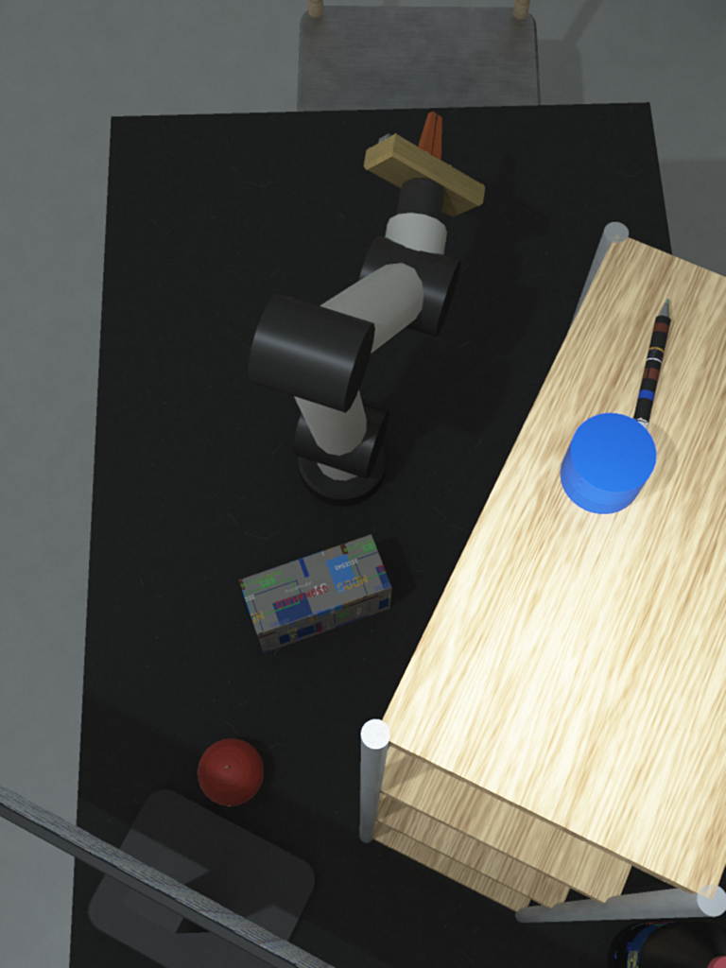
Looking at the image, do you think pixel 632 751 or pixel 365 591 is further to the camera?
pixel 365 591

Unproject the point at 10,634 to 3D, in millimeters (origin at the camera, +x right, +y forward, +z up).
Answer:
(-670, 2240, -287)

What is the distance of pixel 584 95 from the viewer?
2.687 m

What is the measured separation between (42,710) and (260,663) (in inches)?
36.39

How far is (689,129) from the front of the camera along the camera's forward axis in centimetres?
265.5

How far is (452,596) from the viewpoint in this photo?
670 millimetres

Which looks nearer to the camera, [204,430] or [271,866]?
[271,866]

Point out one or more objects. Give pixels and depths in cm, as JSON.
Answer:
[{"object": "cylinder", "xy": [607, 463], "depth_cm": 65.8}]

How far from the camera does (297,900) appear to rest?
51.88 inches

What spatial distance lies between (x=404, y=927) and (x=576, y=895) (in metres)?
0.198

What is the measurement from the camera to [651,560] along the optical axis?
67.8 cm

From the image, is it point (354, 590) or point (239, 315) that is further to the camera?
point (239, 315)

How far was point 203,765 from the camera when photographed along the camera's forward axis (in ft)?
4.340

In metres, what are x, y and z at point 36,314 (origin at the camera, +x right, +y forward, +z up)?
(-0.689, 2.483, 0.358)

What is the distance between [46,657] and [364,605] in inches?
41.18

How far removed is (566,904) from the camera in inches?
39.75

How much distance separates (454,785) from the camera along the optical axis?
0.874m

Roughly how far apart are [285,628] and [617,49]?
1.936 meters
